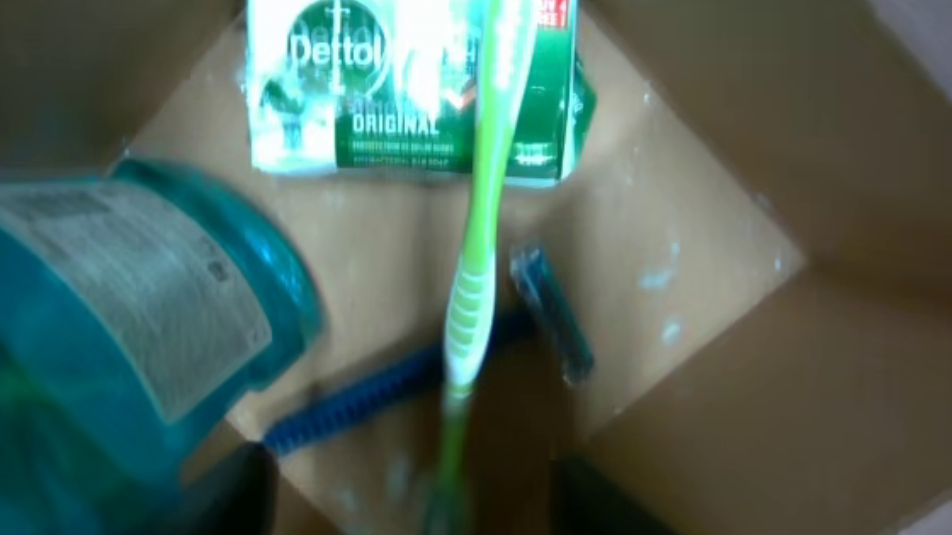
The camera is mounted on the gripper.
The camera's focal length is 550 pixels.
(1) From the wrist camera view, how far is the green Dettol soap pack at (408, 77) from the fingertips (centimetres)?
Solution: ~9.8 cm.
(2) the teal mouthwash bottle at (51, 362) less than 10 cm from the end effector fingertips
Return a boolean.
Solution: True
